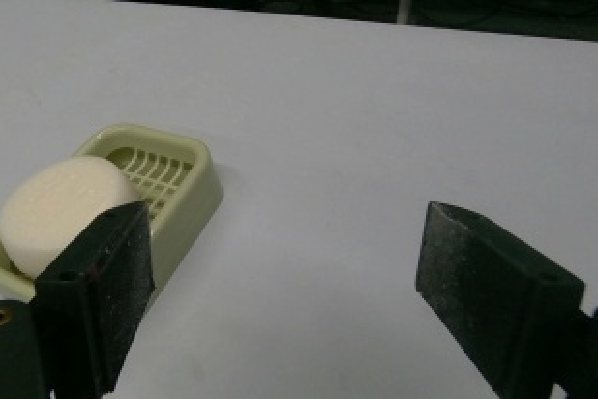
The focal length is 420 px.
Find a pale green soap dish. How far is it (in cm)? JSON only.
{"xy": [161, 159], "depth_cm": 26.1}
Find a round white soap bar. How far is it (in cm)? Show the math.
Position in the image: (82, 186)
Endpoints: (5, 248), (114, 165)
Apparent size = √((114 - 5)² + (248 - 165)²) = 137 px
True size ≈ 6.2 cm
Depth = focal length × true size / apparent size = 420 × 6.2 / 137 = 19.0 cm
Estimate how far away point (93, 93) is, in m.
0.353
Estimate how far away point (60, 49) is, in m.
0.411
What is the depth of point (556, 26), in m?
1.356
